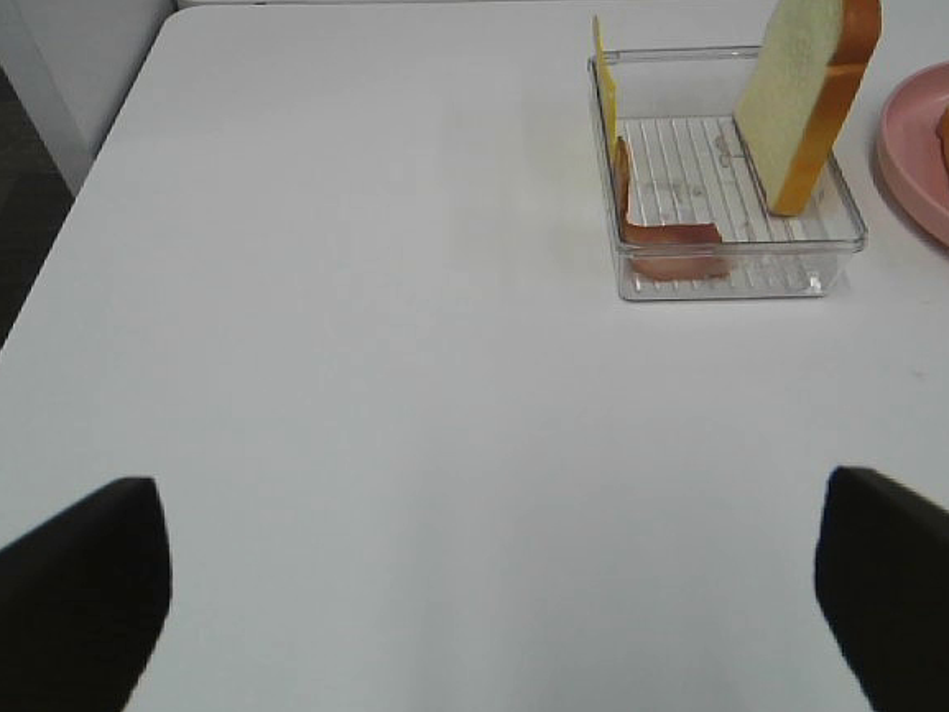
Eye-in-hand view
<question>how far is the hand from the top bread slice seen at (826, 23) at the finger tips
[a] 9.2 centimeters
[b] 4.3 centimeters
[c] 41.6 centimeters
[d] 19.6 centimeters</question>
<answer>c</answer>
